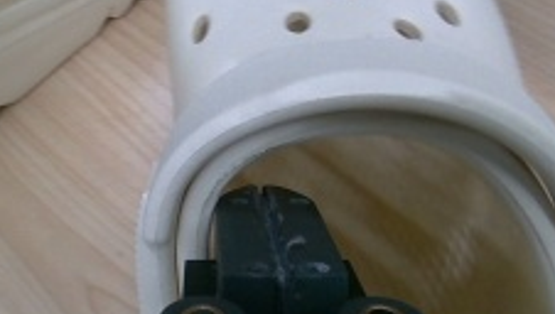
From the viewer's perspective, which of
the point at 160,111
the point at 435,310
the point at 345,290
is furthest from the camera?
the point at 160,111

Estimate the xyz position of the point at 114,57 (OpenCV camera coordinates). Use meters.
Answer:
(-0.067, -0.041, 0.217)

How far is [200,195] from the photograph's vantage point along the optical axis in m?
0.099

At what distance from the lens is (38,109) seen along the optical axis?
0.689 ft

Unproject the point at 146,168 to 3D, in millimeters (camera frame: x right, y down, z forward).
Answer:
(-49, 4, 196)

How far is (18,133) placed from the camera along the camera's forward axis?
20.6cm

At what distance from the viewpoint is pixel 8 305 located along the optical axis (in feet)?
0.585

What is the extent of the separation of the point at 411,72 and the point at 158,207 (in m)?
0.049

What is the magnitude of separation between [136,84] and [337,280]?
15.5 cm

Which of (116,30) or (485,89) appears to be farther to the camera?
(116,30)

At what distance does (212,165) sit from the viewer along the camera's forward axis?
9.4 cm

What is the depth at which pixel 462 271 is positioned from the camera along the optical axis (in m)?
0.167

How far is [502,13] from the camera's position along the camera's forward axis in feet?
0.692

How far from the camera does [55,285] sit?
18.0 centimetres

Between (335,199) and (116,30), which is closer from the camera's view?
(335,199)

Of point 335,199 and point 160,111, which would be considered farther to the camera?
point 160,111

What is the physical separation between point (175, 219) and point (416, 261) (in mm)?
98

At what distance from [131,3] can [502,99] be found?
17.4 cm

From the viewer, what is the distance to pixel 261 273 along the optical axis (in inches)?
3.16

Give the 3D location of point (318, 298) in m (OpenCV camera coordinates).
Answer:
(0.006, 0.021, 0.078)

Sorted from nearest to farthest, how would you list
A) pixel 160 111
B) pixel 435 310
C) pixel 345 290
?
pixel 345 290 → pixel 435 310 → pixel 160 111

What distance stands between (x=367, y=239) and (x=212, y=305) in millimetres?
112

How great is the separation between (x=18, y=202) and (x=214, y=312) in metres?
0.152
